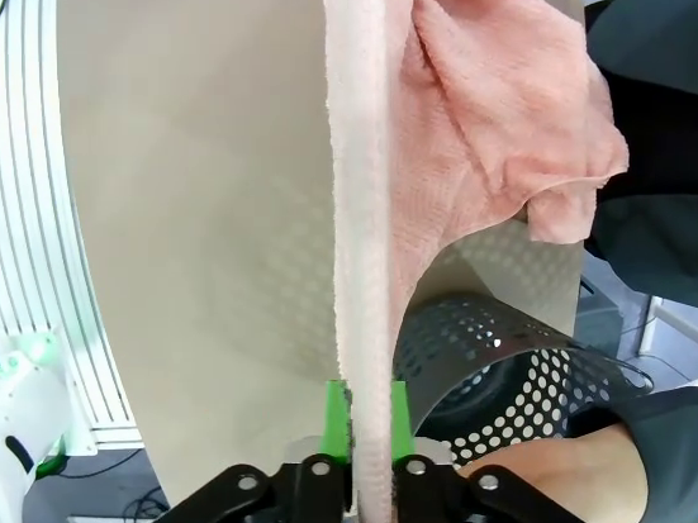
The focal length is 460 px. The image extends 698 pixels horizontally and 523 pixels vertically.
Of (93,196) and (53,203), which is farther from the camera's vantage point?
(53,203)

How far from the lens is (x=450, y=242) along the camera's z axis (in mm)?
501

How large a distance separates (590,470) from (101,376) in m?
0.688

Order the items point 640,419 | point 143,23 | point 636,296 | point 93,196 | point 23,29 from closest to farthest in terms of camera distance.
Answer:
point 640,419, point 143,23, point 93,196, point 23,29, point 636,296

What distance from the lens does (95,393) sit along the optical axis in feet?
2.123

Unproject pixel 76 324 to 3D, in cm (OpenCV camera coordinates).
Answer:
(-41.6, 9.2, 61.2)

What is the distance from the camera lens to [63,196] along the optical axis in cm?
55.8

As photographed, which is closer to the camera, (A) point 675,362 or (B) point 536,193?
(B) point 536,193

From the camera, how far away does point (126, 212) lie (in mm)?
443

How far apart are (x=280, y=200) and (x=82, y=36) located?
28.2 centimetres

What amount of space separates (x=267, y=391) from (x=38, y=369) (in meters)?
0.395

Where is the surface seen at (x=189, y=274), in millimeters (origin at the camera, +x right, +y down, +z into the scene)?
(-171, 12, 474)

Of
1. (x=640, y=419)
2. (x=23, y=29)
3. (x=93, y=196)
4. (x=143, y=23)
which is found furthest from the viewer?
(x=23, y=29)

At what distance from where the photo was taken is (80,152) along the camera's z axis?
416mm

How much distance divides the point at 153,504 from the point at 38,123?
5.390 ft

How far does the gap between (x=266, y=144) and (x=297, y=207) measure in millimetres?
72

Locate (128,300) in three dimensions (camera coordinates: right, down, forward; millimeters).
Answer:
(-245, 41, 470)

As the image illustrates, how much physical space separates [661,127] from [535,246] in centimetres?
21.5

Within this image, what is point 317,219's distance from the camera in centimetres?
48.1

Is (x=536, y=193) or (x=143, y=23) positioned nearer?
(x=143, y=23)

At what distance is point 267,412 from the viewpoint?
540 mm

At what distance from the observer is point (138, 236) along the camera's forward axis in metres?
0.453

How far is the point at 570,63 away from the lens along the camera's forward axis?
395 mm
